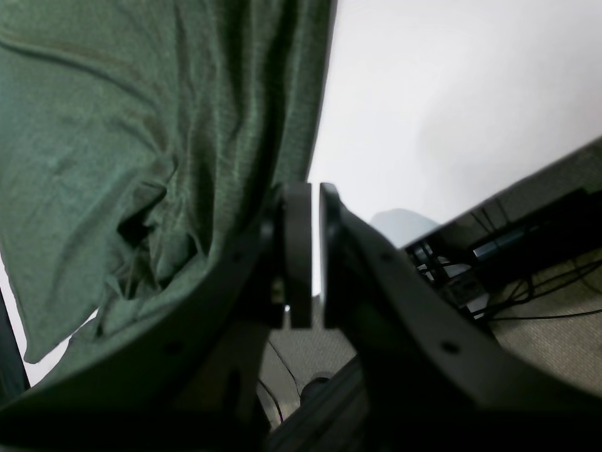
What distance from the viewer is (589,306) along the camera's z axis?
0.642 metres

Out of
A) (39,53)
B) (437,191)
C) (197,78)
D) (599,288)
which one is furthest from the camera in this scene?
(599,288)

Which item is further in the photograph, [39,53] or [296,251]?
[39,53]

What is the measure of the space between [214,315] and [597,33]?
13.0cm

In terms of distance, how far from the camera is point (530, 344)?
0.710m

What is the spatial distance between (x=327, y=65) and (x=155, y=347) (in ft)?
0.445

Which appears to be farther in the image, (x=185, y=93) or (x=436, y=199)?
(x=185, y=93)

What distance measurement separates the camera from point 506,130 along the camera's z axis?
112 mm

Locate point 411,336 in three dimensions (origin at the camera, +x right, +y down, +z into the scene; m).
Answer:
(0.019, 0.019, 0.059)

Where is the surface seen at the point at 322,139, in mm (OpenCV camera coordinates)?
(10, -40, 160)

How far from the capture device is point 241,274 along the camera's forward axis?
0.079m

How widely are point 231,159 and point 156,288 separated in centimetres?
12.5

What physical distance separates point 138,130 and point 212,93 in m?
0.084

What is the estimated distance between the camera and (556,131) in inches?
4.07

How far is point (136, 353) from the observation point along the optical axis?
2.30 inches

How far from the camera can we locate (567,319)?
0.666 metres

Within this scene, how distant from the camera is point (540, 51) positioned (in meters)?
0.103

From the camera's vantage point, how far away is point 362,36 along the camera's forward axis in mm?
141

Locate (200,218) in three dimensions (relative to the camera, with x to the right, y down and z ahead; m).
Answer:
(-0.060, -0.004, 0.216)

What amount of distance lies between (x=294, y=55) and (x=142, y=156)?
14.4 cm

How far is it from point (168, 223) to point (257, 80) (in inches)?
4.46

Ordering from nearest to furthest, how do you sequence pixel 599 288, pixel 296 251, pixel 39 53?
pixel 296 251 → pixel 39 53 → pixel 599 288

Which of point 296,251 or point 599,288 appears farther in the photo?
point 599,288
